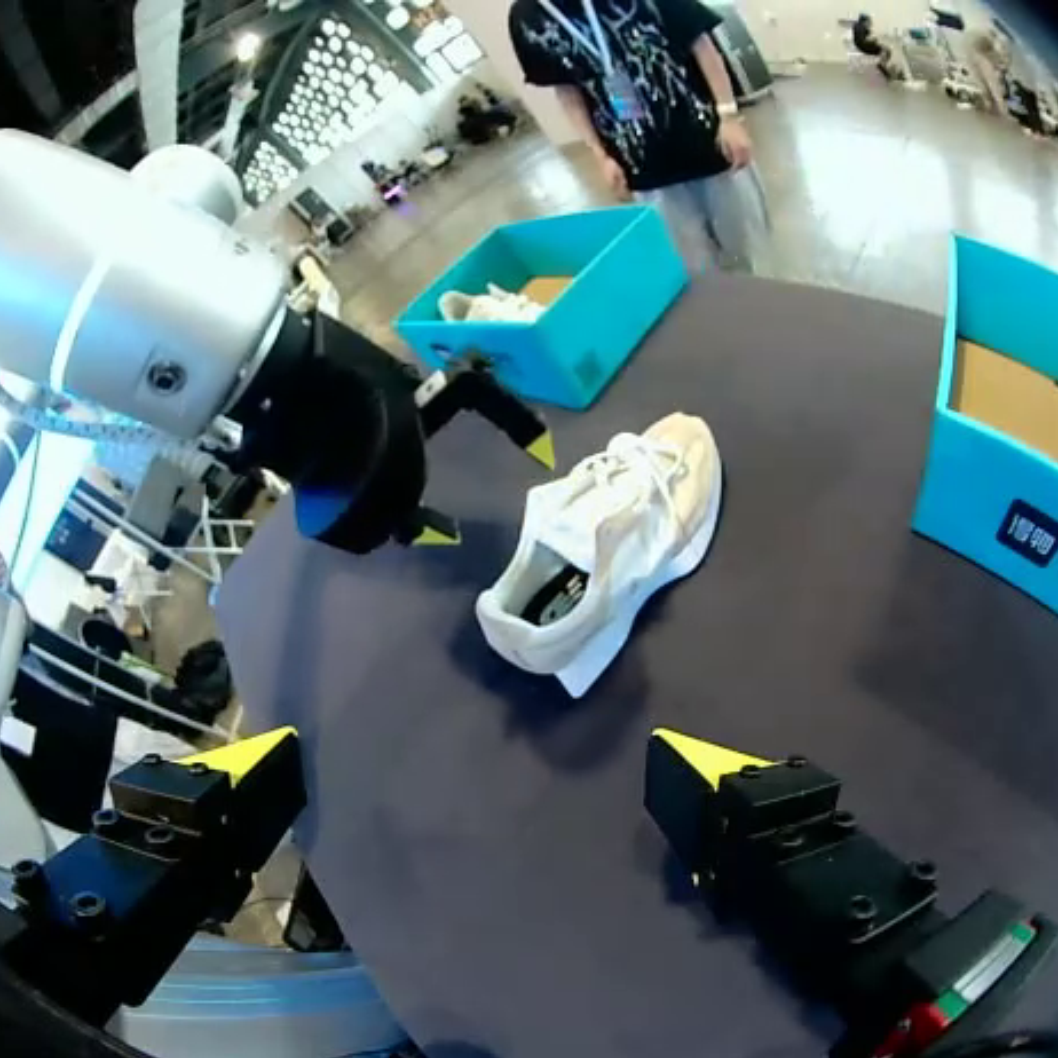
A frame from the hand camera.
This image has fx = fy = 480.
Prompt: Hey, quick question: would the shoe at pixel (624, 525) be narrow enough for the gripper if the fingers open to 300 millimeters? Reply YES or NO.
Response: YES

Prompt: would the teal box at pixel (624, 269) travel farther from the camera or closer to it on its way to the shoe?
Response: closer

